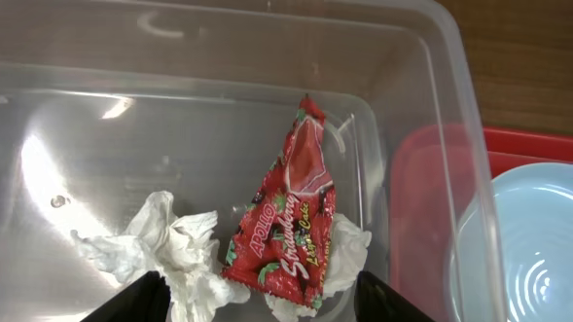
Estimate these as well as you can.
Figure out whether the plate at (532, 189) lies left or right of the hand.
Right.
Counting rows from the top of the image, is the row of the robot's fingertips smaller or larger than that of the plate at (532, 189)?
Larger.
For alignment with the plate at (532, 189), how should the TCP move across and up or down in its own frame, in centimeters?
Right by 21.1 cm, down by 4.4 cm.
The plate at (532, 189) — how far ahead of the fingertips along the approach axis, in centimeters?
Approximately 14.4 cm.
